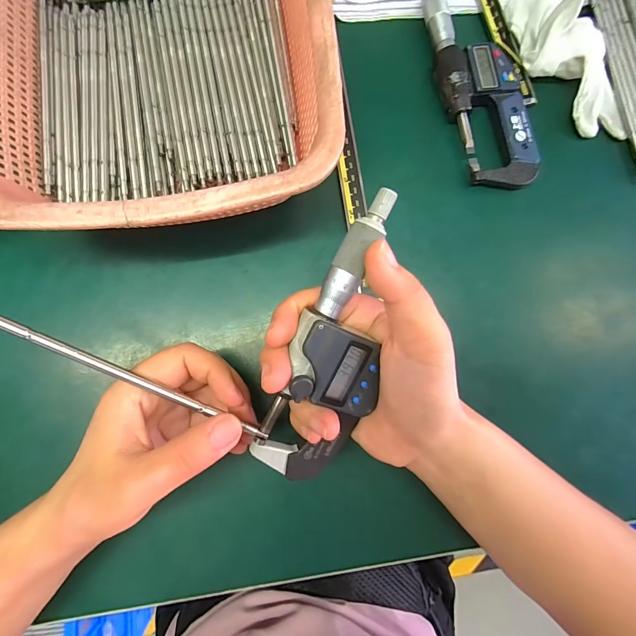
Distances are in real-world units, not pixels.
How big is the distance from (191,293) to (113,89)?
0.161m

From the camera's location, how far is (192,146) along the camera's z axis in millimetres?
236

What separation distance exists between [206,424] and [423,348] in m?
0.108

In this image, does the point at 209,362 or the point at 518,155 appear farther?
the point at 518,155

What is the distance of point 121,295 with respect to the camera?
0.250 m

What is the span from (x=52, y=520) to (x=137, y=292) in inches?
5.72

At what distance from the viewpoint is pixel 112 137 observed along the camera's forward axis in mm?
235

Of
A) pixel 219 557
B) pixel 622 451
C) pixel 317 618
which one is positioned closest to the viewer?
pixel 219 557

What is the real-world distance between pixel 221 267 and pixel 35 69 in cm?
19.6

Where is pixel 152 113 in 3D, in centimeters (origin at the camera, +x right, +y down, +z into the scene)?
(-12.3, -15.1, 24.1)

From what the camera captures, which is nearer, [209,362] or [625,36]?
[209,362]

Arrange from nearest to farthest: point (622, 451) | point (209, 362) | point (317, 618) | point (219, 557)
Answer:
1. point (209, 362)
2. point (219, 557)
3. point (622, 451)
4. point (317, 618)

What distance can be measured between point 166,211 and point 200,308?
0.090 metres

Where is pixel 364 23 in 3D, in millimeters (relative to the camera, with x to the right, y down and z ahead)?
(37, -240, 271)

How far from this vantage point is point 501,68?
25.6cm

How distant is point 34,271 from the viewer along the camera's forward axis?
0.793ft

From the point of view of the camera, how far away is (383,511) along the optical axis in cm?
23.9

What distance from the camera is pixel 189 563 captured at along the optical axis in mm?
226

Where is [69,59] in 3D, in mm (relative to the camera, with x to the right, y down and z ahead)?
(-183, -190, 234)

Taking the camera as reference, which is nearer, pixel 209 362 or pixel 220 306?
pixel 209 362

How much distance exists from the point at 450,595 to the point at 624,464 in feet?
0.889

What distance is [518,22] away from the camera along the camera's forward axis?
0.872 feet

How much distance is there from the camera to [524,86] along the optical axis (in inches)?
10.61
